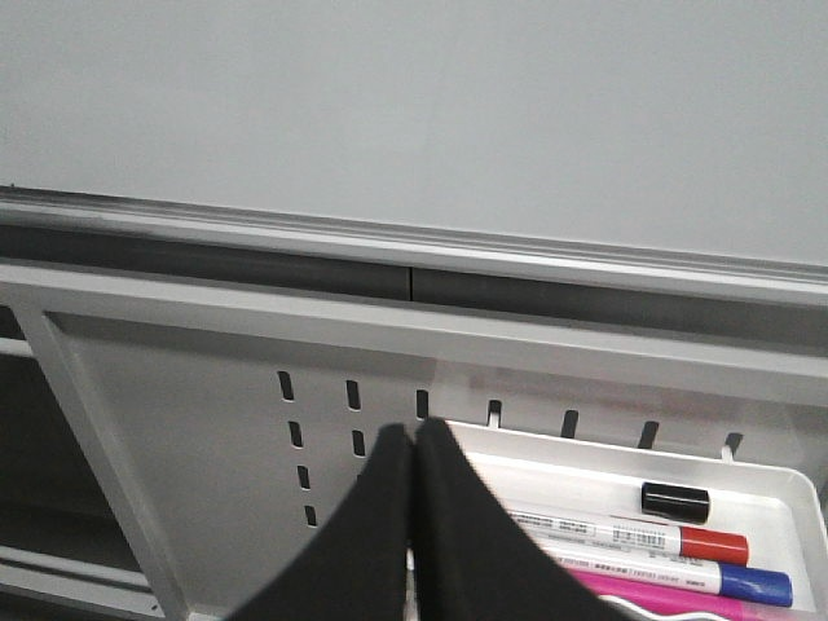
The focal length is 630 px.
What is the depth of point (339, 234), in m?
0.283
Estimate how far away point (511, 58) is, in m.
0.224
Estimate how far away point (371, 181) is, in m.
0.265
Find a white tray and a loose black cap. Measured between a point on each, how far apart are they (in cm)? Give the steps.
White tray: pixel (776, 498), depth ≈ 32.3 cm
Loose black cap: pixel (673, 501), depth ≈ 32.6 cm
Difference across the image ≈ 5.1 cm
Depth difference = 32.6 - 32.3 = 0.3 cm
Distance = √(difference across the image² + depth difference²) = √(5.1² + 0.3²) = 5.1 cm
